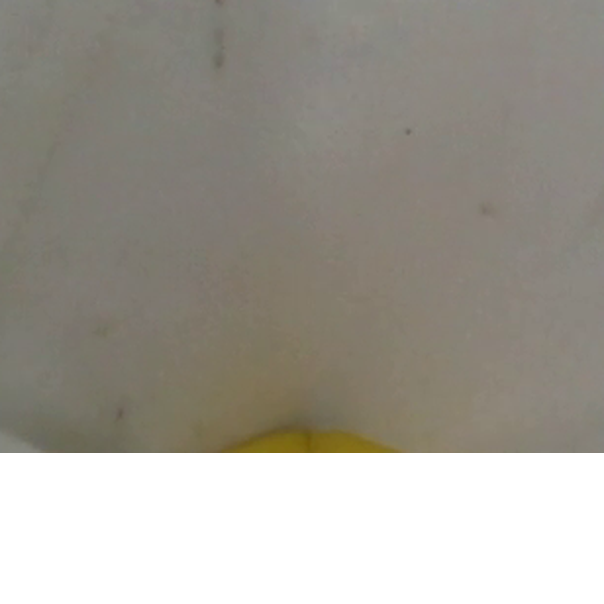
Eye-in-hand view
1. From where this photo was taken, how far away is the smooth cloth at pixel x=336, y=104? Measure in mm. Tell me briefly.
83 millimetres, roughly.
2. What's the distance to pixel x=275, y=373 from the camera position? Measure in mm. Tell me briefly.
Roughly 90 millimetres from the viewpoint.
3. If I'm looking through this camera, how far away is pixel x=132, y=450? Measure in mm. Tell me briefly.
90 millimetres or so.
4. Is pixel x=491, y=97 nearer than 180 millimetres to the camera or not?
Yes.
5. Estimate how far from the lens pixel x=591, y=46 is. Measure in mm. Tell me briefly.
Its depth is about 85 millimetres.
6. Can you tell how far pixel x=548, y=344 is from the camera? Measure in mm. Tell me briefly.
Roughly 94 millimetres from the viewpoint.
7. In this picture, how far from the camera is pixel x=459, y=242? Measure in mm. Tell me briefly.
I'd estimate 89 millimetres.
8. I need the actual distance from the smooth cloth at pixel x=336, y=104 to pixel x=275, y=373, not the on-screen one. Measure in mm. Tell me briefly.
Looks like 32 millimetres.
